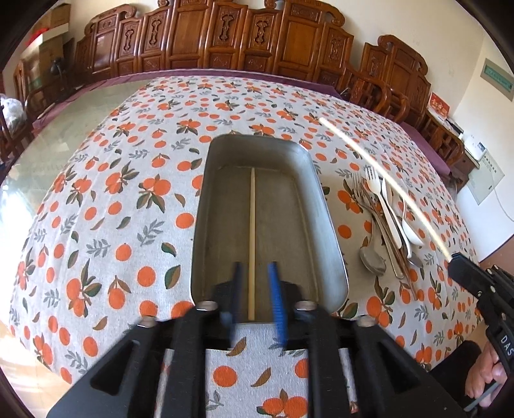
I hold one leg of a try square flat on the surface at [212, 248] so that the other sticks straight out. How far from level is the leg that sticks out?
About 85 degrees.

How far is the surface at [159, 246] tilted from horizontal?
About 0 degrees.

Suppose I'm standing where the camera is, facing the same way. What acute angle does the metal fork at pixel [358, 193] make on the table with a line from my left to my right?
About 83 degrees.

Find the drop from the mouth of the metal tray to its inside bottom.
About 4.8 cm.

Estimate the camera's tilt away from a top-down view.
About 38 degrees.

